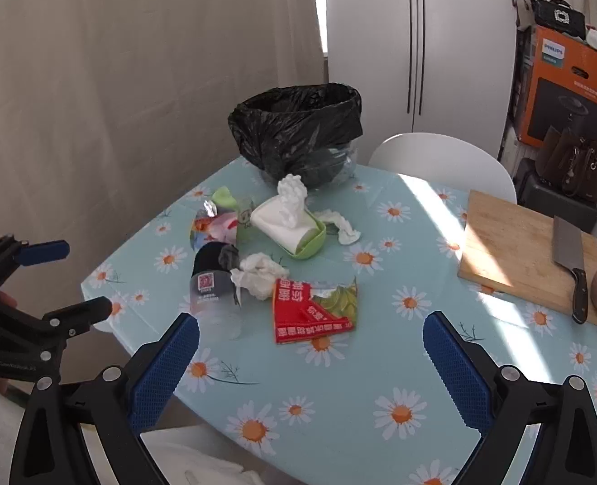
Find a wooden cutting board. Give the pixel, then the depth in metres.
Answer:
(526, 249), 0.366 metres

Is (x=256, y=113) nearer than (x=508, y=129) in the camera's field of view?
Yes

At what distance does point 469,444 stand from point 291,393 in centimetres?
21.4

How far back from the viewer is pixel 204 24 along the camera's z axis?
0.649m

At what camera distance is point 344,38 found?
1173mm

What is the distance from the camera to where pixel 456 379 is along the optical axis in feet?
0.245

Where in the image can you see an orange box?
(566, 86)

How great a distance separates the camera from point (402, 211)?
1.628 feet

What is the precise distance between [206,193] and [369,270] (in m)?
0.408

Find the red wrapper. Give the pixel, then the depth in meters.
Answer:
(313,307), 0.348 meters

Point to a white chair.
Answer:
(440, 158)

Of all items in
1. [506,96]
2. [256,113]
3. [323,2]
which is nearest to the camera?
[256,113]

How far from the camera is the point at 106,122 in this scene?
0.540 meters

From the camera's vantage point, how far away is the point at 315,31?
1137 millimetres

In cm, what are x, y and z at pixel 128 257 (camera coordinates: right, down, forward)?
(-33.3, 3.0, 47.4)

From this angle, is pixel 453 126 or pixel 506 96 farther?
pixel 453 126

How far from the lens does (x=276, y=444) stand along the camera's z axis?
0.236 m

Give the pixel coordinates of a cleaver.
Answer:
(571, 253)

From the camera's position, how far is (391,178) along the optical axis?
0.585m

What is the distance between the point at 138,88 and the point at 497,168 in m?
0.934

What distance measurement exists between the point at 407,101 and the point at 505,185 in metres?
0.971

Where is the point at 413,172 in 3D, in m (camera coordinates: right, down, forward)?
(0.284, -0.174, 0.637)
